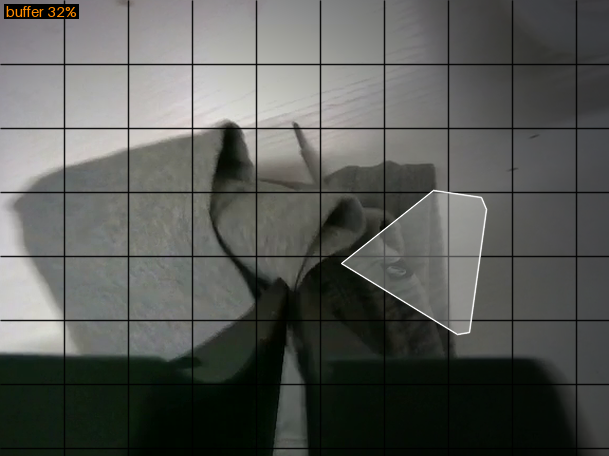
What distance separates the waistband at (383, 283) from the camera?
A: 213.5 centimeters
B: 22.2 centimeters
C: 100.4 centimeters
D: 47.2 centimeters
B
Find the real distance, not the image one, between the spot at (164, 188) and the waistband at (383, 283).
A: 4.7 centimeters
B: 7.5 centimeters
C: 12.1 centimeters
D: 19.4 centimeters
C
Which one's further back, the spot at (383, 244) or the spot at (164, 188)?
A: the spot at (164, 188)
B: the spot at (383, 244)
B
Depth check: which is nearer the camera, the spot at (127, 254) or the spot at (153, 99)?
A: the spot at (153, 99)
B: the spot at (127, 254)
B
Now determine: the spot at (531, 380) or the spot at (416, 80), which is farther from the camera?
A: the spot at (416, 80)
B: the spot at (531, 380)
A
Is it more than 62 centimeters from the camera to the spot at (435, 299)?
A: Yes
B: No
B
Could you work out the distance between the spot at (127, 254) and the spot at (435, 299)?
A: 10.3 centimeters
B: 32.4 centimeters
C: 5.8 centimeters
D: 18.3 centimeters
D
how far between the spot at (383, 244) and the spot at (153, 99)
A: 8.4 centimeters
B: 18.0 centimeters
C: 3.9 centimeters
B
